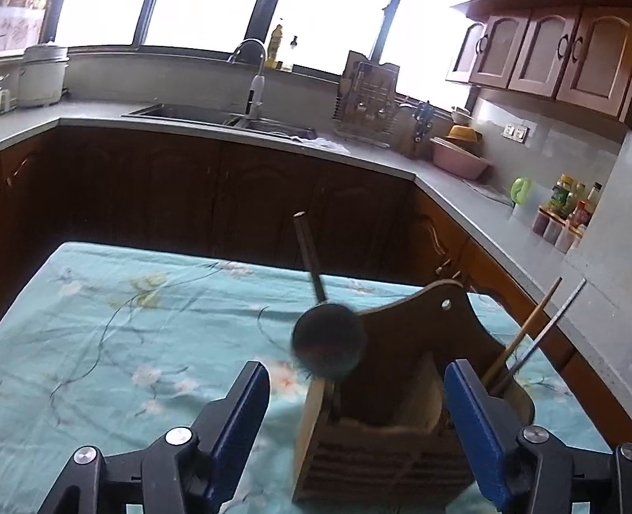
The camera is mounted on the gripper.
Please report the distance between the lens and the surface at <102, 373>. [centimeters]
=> Roughly 26.5 cm
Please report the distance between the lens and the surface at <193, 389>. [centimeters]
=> Roughly 27.5 cm
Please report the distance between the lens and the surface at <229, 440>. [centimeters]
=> Roughly 7.6 cm
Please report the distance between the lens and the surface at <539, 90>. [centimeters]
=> Roughly 103.2 cm
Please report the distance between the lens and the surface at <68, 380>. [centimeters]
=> Roughly 24.5 cm
